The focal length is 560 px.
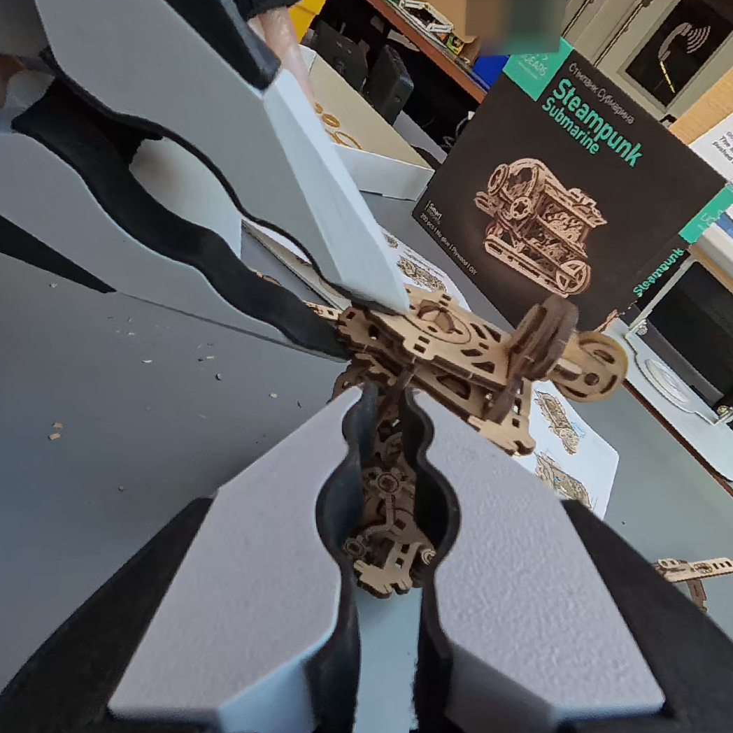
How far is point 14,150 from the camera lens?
0.431 feet

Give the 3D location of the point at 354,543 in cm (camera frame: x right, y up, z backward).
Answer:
(-0.3, -5.6, -17.0)

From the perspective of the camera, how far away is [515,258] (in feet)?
1.53

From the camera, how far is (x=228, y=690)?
0.204 ft

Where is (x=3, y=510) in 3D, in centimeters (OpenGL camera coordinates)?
(-9.7, -4.0, -15.4)

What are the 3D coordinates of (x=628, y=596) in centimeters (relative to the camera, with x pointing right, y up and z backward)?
(3.6, -3.2, -7.2)

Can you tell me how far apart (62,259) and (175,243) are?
0.03m

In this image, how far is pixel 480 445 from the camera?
107 mm

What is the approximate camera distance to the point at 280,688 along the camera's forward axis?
6.3 centimetres

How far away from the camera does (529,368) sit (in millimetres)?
145

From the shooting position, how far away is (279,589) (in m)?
0.08

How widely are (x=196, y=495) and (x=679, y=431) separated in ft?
1.59

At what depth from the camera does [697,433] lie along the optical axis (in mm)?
542

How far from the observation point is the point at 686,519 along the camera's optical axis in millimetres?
394
